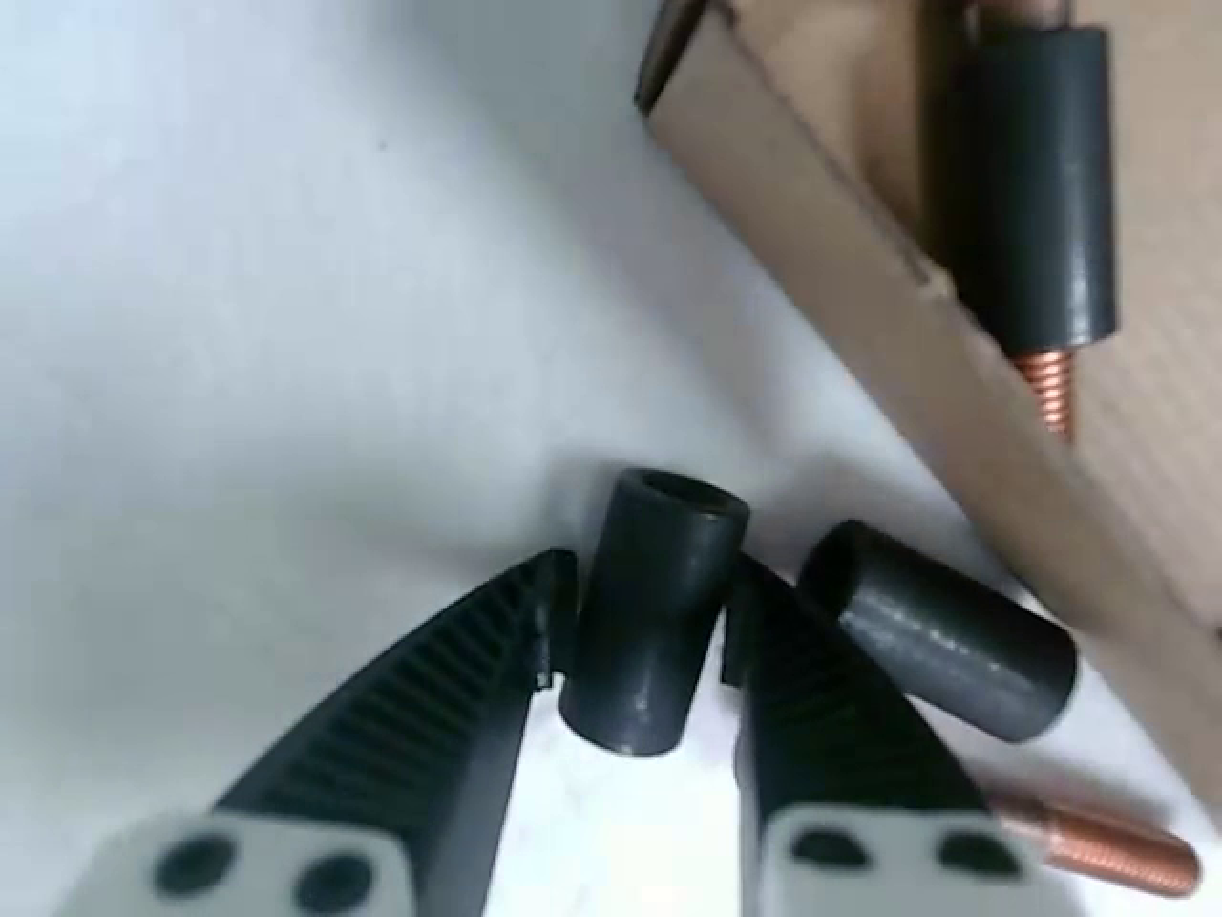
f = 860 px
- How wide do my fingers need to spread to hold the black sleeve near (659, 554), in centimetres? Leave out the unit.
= 2
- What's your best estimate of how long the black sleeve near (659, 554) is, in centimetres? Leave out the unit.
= 4
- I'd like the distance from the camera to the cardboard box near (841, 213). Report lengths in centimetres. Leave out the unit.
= 11
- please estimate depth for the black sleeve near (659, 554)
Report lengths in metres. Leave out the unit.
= 0.12
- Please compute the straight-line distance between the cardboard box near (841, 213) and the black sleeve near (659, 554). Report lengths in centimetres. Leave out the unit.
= 5
